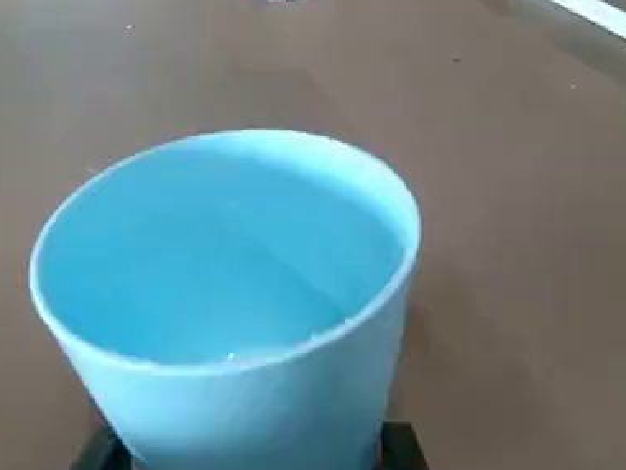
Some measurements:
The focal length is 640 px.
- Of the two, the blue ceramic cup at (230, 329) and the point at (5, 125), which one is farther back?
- The point at (5, 125) is deeper.
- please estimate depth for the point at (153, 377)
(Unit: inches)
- Around 4.0in.
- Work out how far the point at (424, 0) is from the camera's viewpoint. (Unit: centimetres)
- I'd estimate 48.0cm.
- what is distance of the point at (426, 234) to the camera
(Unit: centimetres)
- Approximately 25.6cm.
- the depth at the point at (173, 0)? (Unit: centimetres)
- It's 52.6cm away.
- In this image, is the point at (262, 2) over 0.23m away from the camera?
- yes
